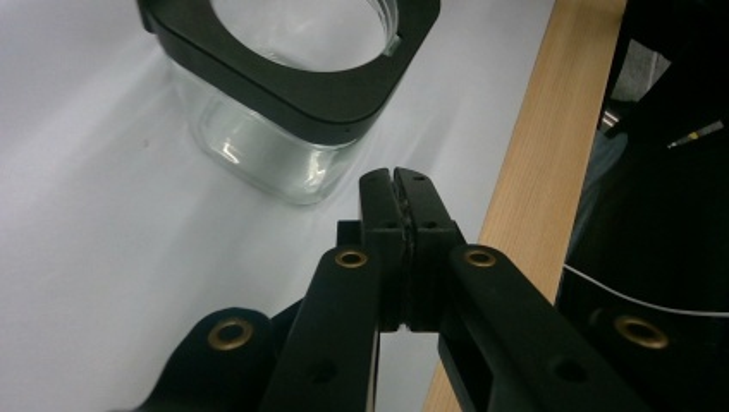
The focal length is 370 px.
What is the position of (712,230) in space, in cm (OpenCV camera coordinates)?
(23.0, 1.6, 24.5)

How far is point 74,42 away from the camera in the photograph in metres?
0.17

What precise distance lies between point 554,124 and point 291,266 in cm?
19.8

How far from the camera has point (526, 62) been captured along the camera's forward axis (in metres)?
0.25

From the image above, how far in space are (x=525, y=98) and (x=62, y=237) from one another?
263 mm

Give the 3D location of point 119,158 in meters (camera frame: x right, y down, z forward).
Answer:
(-0.107, -0.021, 0.162)

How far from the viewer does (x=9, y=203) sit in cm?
14.6

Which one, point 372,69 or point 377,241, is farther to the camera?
point 372,69

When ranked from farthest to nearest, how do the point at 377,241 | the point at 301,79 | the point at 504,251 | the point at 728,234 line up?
the point at 728,234, the point at 504,251, the point at 301,79, the point at 377,241

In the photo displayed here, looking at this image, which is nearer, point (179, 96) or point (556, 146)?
point (179, 96)

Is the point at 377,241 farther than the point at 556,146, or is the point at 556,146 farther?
the point at 556,146

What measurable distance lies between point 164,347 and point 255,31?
16.1 centimetres

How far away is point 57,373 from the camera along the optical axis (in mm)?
134

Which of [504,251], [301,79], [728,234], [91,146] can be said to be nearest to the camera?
[301,79]

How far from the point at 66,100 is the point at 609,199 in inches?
14.74

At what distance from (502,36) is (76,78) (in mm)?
249

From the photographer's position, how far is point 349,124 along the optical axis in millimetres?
102

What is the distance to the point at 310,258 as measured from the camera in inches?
6.77

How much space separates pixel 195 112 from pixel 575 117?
0.24 m

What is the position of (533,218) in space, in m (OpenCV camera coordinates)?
(0.102, 0.008, 0.224)

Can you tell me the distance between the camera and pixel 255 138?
0.18 metres

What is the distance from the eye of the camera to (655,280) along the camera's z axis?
0.827ft

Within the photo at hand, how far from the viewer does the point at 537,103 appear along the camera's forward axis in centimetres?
25.0
